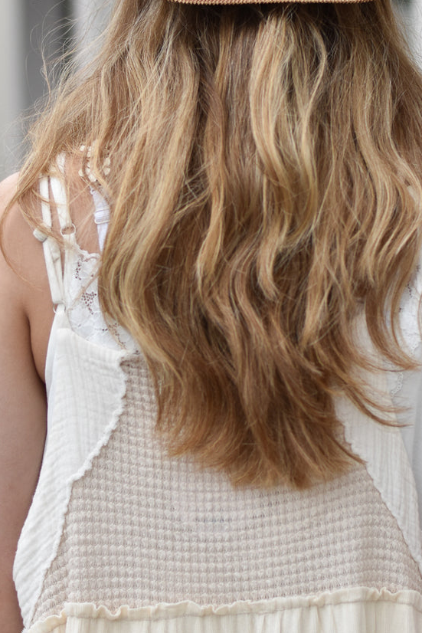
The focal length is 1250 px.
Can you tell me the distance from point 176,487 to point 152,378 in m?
0.13

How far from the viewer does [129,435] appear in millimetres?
1340

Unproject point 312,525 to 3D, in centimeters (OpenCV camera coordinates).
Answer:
(11, 23, 136)

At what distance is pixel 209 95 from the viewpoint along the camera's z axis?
4.35 ft

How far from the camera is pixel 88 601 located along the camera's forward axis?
4.44 feet

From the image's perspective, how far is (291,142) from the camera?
1.28 meters

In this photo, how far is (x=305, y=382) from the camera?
129cm

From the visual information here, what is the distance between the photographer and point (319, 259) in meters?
1.27

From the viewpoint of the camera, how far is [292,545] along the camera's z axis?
1.36 metres

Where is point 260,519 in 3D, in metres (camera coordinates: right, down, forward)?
(0.05, 0.22, 1.36)

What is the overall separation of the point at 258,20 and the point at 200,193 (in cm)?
21

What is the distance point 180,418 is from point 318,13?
0.47 metres

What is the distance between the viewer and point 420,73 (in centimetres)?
143

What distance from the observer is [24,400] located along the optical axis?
4.60 feet

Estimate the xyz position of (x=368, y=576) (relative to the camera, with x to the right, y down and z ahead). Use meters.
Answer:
(0.17, 0.29, 1.38)

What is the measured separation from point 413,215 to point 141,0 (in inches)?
16.6

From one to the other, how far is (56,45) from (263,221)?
7.71 m

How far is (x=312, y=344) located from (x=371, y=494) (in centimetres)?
20
